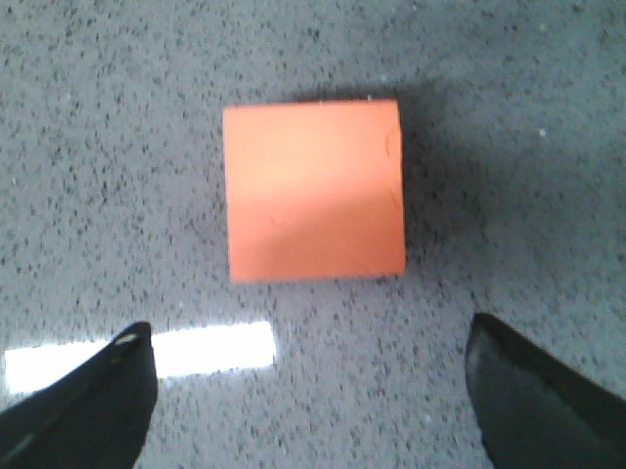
(1) Tell me how far into the scene the surface at (15, 234) sits, measured from the camera. (Unit: m)
Solution: Somewhere near 0.221 m.
(2) I need to know: is the surface at (522, 103) over 0.36 m from the camera? Yes or no?
Solution: No
(3) please estimate depth for the surface at (601, 62)
(Unit: m)
Solution: It's roughly 0.228 m from the lens.
(4) Estimate the distance between the camera and the surface at (388, 28). (Unit: m)
Solution: 0.226 m or so.
(5) Give me the direct distance from the surface at (388, 28) to the surface at (285, 211). (Unit: m)
Solution: Roughly 0.116 m.
(6) Give me the range from the camera to the surface at (285, 211). (Unit: m)
Solution: Close to 0.163 m.
